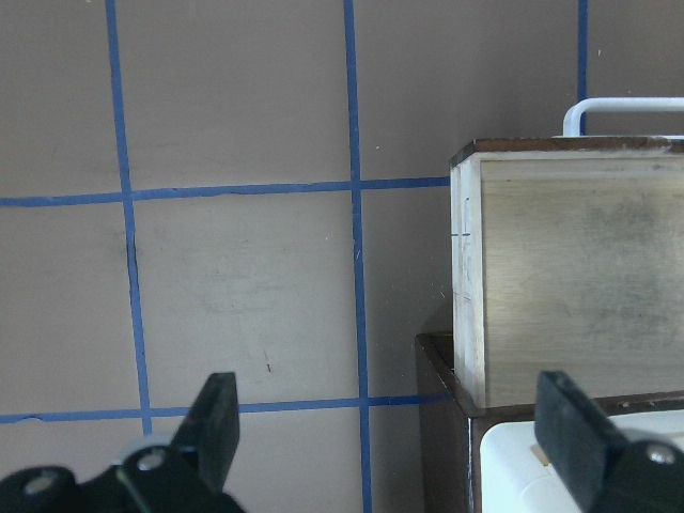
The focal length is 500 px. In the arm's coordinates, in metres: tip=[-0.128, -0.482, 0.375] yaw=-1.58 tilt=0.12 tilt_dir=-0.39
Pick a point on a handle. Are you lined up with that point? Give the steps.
Handle: at (594, 104)
Going straight down, the gripper lands at: (354, 256)
Error right in the image ≈ 0.178 m
Error up in the image ≈ 0.129 m
Image right, in the arm's axes = (cos(yaw), sin(yaw)) = (cos(-1.58), sin(-1.58)) = (-0.009, -1.000)
Image up, in the arm's axes = (-sin(yaw), cos(yaw)) = (1.000, -0.009)
Move = error right * image right + error up * image up = 0.178 * (-0.009, -1.000) + 0.129 * (1.000, -0.009) = (0.127, -0.179) m
New position = tip + move = (-0.128, -0.482) + (0.127, -0.179) = (-0.001, -0.661) m
Distance to move = sqrt(0.127^2 + (-0.179)^2) = 0.219 m
Lined up (within 0.02 m)? 0.219 >= 0.02, so no
